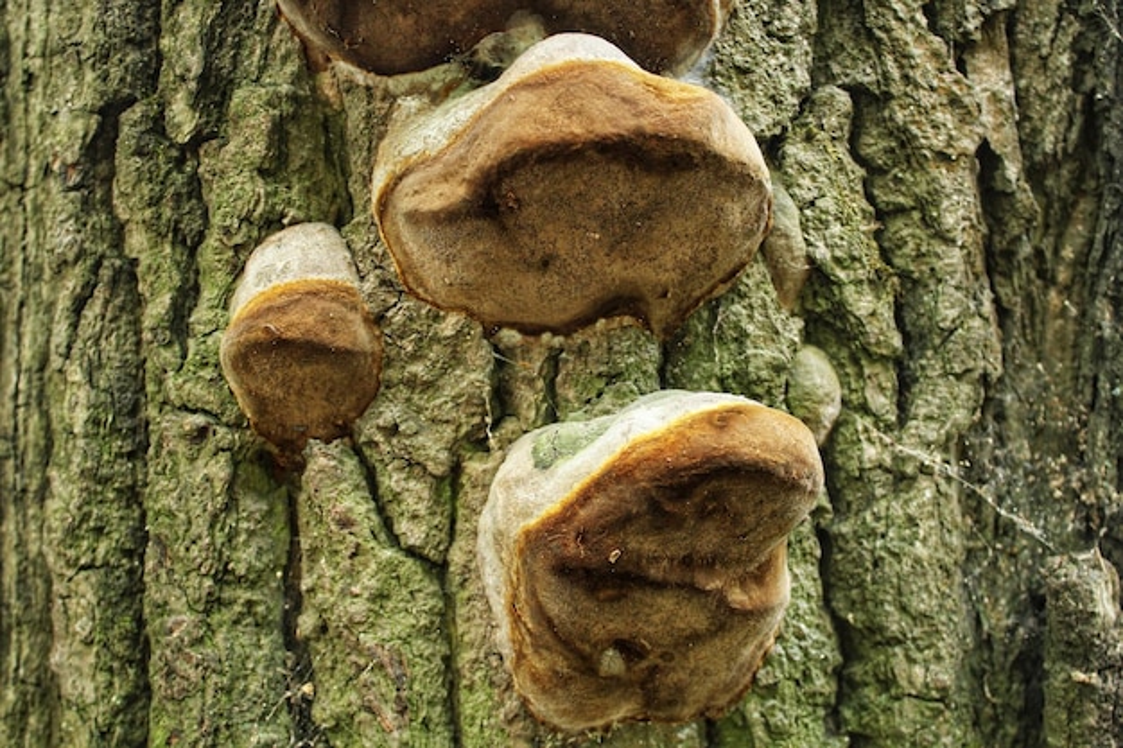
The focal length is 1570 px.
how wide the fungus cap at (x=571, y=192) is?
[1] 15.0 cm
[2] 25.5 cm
1
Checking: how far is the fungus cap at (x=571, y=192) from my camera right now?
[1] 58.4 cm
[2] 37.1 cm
1
